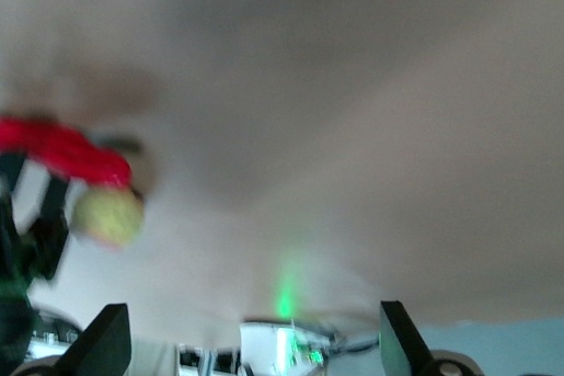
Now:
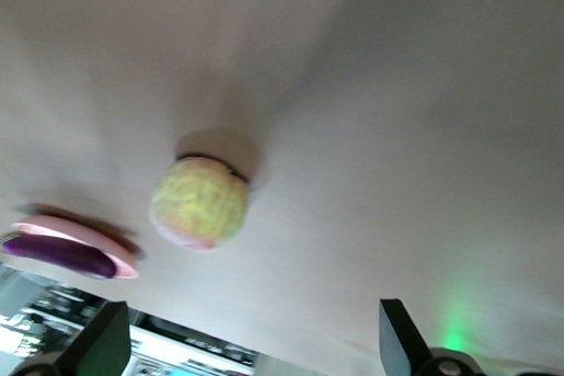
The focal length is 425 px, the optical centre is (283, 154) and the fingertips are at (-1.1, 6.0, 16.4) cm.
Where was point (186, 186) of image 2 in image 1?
[104, 206]
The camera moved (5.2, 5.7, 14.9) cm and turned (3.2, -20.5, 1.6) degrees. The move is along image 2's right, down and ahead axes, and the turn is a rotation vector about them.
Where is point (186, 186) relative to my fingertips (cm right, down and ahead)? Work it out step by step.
Same point in image 1: (104, 206)
Lens distortion: small
Corrected for the turn = (104, 206) rotated by (-3.2, 20.5, -1.6) degrees = (267, 228)
Parallax in x = 267 - 186 = 81 px
Pixels from centre = 267 - 283 = -16 px
Depth = (focal length * move right - pixels from centre * move ahead) / parallax = (425 * 5.2 - (-16) * 14.9) / 81 = (2210 - (-238.4)) / 81 = 2448.4 / 81 = 30.2 cm
Right of the camera = (x - centre x) * depth / focal length = (186 - 283) * 30.2 / 425 = -6.9 cm
Down from the camera = (y - centre y) * depth / focal length = (186 - 154) * 30.2 / 425 = 2.3 cm
Offset = (right, down, depth) - fingertips = (-6.9, 2.3, 30.2) - (-1.1, 6.0, 16.4) = (-5.8, -3.7, 13.8) cm
Would the fingertips close on that exact spot? no
